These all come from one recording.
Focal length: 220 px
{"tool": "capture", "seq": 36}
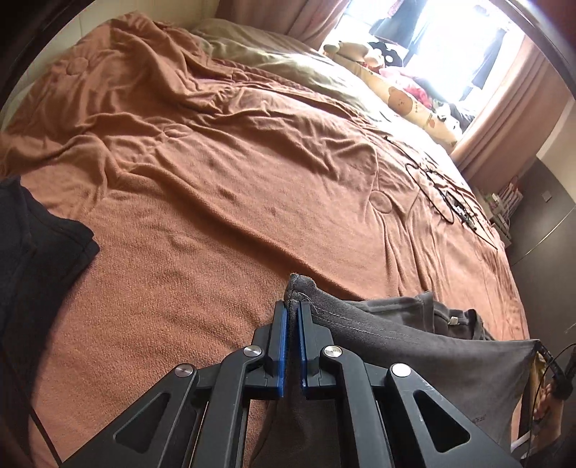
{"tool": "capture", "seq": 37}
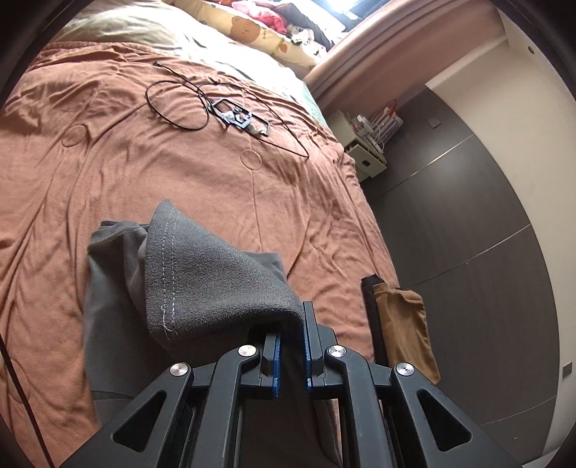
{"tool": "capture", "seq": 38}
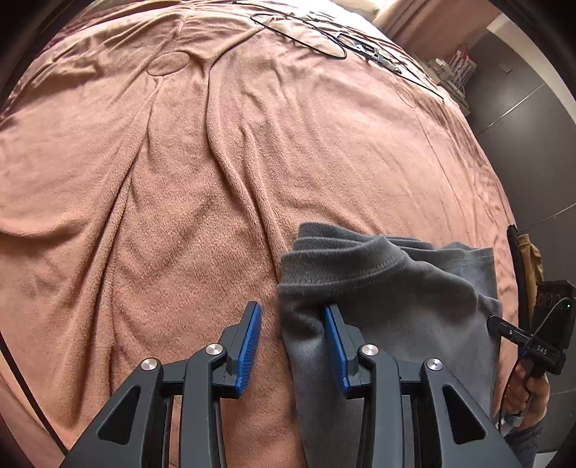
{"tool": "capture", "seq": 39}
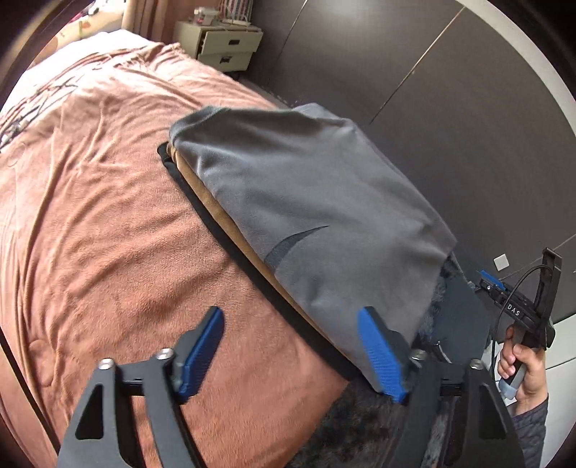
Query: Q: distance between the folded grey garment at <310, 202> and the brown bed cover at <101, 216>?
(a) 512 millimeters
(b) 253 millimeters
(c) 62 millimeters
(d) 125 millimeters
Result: b
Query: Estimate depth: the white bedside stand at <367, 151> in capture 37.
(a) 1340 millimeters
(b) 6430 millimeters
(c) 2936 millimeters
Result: a
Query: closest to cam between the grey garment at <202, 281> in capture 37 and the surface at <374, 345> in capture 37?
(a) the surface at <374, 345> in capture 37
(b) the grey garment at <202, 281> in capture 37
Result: b
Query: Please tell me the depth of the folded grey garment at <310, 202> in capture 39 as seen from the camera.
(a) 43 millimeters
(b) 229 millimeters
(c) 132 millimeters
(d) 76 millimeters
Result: b
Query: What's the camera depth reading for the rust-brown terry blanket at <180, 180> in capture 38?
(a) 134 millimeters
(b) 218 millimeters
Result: a
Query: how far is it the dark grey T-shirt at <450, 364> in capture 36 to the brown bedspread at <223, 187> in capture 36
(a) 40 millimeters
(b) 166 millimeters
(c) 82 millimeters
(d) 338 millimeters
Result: d
